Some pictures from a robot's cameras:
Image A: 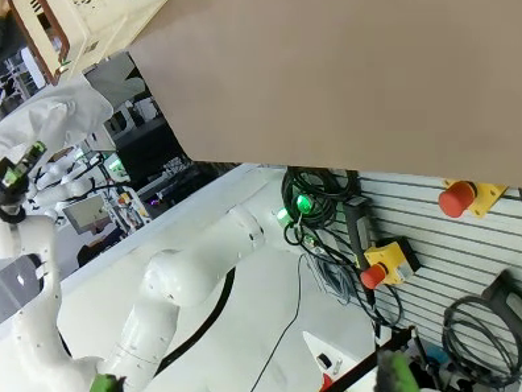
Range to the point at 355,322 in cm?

about 122.6 centimetres

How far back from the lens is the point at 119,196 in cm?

about 326.4 centimetres

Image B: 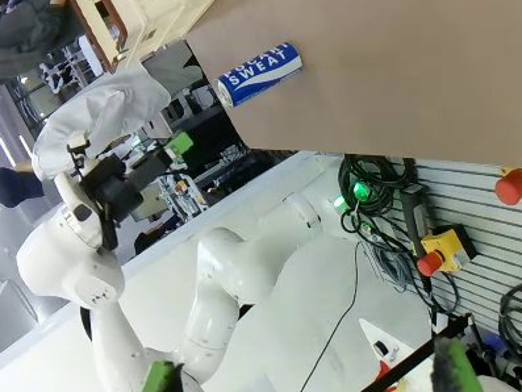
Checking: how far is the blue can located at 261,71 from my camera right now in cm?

about 70.3 centimetres

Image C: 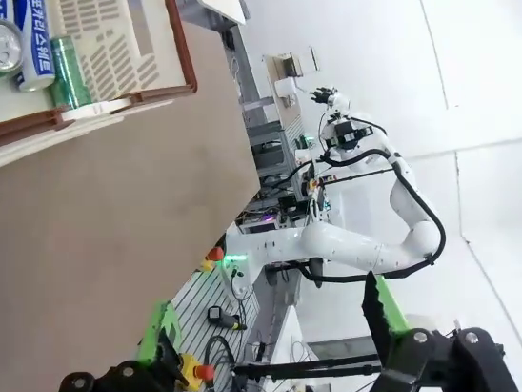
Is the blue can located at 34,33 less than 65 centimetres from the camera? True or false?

true

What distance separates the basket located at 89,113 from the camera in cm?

about 24.2 centimetres

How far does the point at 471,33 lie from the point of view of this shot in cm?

about 338.4 centimetres

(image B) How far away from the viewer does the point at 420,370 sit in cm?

about 109.2 centimetres

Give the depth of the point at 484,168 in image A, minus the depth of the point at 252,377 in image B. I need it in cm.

-167.6 centimetres

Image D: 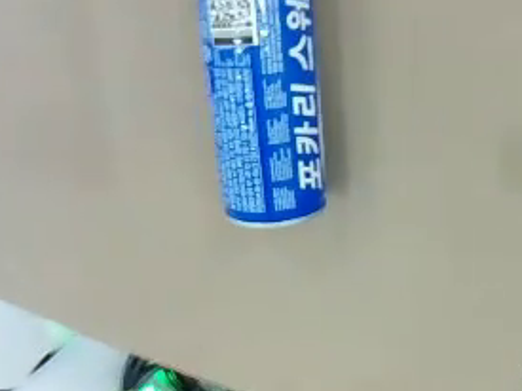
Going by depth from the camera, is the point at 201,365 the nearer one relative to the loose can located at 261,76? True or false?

false

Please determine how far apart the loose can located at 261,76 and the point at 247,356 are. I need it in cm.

about 21.1 centimetres

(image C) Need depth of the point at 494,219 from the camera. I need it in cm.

about 412.6 centimetres

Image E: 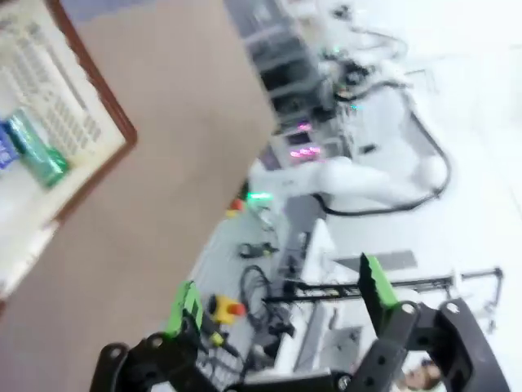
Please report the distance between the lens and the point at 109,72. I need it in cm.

about 50.5 centimetres

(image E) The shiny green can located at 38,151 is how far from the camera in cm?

about 33.3 centimetres

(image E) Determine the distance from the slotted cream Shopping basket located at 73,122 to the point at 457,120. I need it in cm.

about 489.0 centimetres

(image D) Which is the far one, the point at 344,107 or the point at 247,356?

the point at 247,356

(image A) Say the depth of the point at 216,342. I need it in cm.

about 208.8 centimetres

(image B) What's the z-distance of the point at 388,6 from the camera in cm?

about 48.1 centimetres

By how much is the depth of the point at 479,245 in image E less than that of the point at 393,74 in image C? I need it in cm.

136.6 centimetres

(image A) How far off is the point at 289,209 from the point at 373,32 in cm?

about 60.8 centimetres

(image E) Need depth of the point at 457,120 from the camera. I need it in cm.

about 375.9 centimetres

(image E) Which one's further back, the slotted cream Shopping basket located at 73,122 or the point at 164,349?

the slotted cream Shopping basket located at 73,122

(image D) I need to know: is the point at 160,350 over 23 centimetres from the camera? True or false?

true

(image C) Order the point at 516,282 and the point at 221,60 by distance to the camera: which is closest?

the point at 221,60

